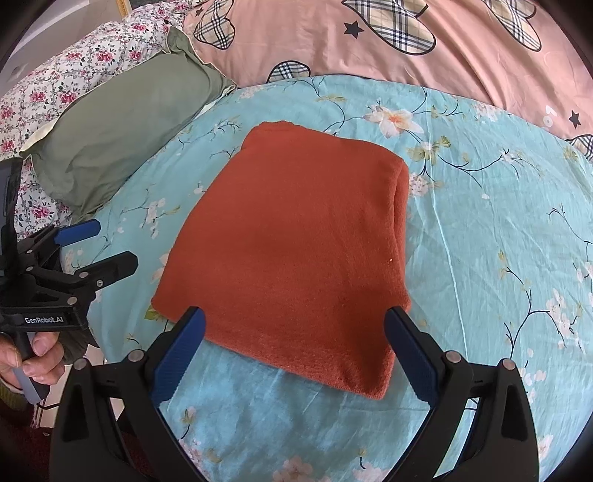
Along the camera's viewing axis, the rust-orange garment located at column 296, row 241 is 8.0 in out.
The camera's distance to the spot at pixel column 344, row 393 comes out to 5.7 in.
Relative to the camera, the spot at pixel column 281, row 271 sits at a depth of 7.5 in.
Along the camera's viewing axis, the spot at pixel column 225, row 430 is 5.6 in out.
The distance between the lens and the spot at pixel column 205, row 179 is 14.0 in.
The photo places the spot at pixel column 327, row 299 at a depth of 6.7 in.
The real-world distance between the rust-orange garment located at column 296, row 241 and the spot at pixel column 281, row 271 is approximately 1.2 in.
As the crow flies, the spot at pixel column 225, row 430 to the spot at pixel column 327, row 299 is 5.8 in.
